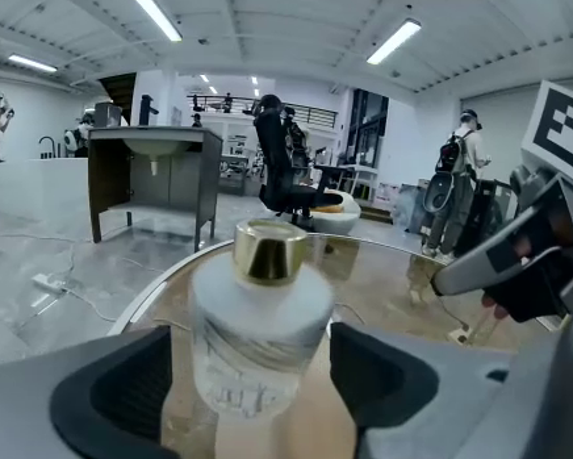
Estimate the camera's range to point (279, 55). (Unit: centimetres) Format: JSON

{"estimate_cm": 315.9}

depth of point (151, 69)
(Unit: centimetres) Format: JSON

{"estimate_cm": 289.4}

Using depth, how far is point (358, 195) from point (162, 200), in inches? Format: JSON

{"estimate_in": 194.9}

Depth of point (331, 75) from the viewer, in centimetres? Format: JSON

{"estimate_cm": 350.6}

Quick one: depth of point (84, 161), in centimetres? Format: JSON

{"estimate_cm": 139.3}

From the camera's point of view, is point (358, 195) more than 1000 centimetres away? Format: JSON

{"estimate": false}

